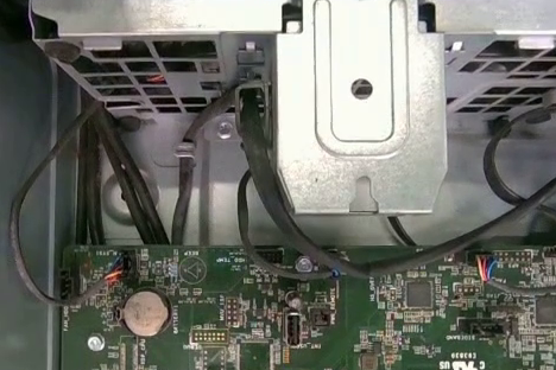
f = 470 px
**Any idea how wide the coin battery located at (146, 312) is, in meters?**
about 0.022 m

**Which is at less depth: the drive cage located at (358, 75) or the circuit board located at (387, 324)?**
the drive cage

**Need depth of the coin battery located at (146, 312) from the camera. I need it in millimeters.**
about 207 mm

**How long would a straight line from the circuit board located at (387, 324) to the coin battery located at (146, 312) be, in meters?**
about 0.108 m

